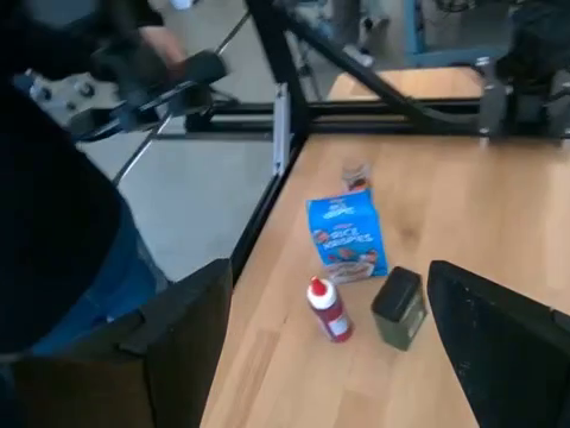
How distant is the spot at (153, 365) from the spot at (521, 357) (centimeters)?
Approx. 6.4 centimeters
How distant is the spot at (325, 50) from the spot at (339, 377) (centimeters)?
Approx. 44.8 centimeters
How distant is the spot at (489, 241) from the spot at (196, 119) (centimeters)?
Approx. 61.5 centimeters
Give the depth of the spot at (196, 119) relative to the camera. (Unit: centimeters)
Approx. 82.5 centimeters
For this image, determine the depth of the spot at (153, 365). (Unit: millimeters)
Approx. 62 millimeters
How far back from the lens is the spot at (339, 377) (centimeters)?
Approx. 42.5 centimeters
